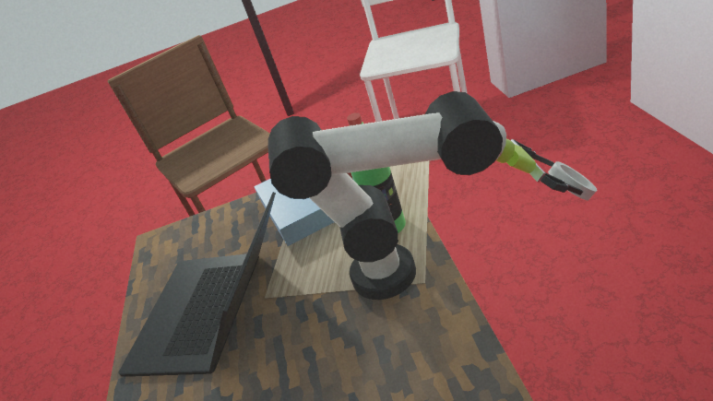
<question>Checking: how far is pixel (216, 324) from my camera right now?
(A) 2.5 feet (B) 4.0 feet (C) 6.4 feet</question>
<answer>B</answer>
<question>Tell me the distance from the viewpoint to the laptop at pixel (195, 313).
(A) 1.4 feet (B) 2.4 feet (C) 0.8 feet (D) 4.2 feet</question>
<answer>D</answer>
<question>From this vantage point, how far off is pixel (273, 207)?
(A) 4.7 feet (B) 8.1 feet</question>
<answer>A</answer>
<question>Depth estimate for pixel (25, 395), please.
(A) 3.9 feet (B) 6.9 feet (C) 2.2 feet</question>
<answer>B</answer>
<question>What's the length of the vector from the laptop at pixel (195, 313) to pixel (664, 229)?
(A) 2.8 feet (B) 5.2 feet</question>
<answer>B</answer>
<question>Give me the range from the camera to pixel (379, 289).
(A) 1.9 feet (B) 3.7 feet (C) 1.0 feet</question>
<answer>B</answer>
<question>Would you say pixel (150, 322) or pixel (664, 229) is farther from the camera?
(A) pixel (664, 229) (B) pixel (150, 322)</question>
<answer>A</answer>
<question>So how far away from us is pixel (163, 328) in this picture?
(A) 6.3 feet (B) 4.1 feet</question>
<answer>B</answer>
